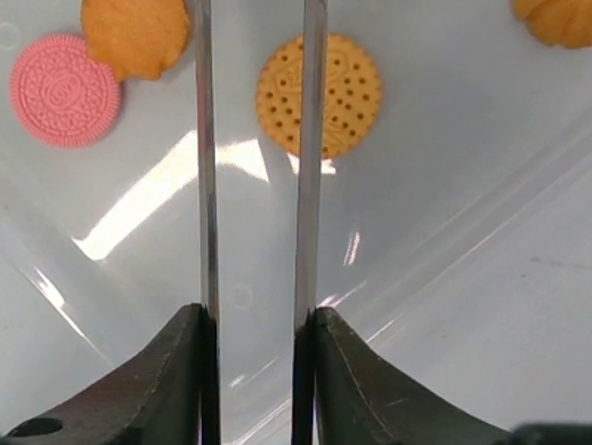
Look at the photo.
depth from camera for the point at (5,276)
24.7 cm
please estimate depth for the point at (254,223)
24.3 cm
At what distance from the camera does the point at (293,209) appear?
24.2 cm
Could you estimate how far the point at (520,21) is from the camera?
23.3 cm
